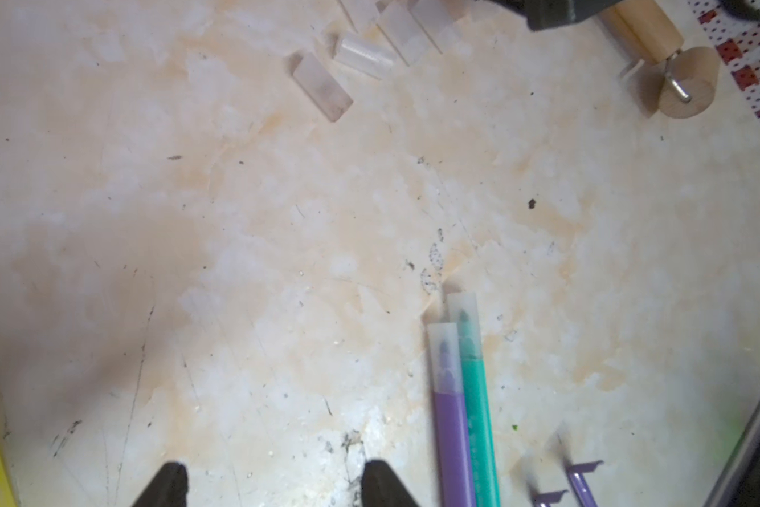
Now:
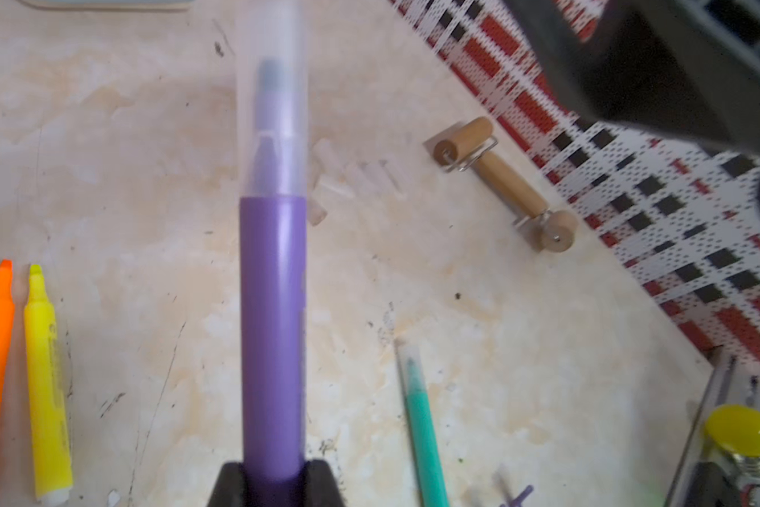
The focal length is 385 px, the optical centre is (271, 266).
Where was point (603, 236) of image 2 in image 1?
[737, 73]
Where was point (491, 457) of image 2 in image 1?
[551, 416]
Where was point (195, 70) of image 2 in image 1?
out of view
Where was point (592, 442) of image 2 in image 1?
[673, 375]
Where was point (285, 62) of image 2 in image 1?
moved
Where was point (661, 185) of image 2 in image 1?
out of view
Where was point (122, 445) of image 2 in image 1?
[87, 486]
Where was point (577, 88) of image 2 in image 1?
moved
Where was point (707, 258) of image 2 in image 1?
out of view
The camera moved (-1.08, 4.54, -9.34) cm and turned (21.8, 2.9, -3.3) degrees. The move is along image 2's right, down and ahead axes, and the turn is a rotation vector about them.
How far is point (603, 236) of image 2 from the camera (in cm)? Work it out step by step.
Same point in image 1: (737, 73)
Lens distortion: small, but non-square pixels can throw off triangulation
Estimated depth ~ 54.7 cm
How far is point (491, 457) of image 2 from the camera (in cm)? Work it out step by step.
Same point in image 1: (551, 416)
Lens distortion: small, but non-square pixels can throw off triangulation
Estimated depth ~ 28.8 cm
